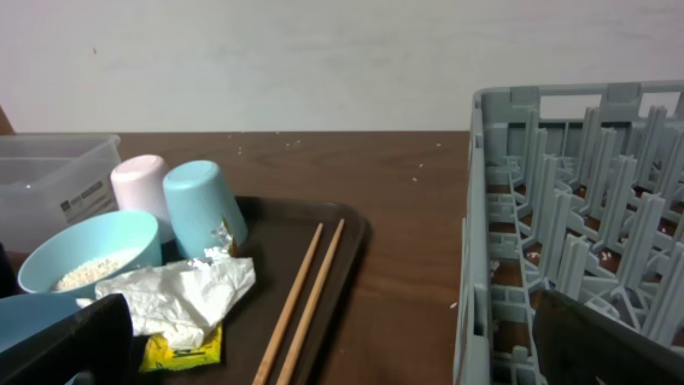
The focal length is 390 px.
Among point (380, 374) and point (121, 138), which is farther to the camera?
point (121, 138)

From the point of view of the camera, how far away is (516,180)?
437 mm

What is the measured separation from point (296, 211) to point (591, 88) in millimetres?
340

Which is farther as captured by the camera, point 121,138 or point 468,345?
point 121,138

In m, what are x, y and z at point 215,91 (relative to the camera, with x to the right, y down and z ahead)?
(-0.220, -0.176, 0.672)

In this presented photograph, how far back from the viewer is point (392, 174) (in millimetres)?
502

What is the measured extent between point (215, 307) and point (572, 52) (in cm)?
51.2

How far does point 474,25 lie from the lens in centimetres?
51.1

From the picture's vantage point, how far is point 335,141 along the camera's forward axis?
611 millimetres

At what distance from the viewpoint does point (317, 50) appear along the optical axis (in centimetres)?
58.5

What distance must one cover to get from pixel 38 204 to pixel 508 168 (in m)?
0.512

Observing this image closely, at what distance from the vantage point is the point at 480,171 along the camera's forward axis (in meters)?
0.290

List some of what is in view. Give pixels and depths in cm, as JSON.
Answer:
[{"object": "rack wall", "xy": [483, 233], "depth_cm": 22.4}, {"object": "wrapper", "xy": [182, 299], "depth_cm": 30.4}]

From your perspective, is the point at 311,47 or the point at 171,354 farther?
the point at 311,47

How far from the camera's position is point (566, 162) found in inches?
17.50

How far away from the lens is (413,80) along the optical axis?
0.569m

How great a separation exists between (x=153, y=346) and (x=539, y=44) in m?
0.541

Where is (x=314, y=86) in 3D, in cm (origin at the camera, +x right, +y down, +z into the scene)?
(-4.4, -16.9, 61.8)
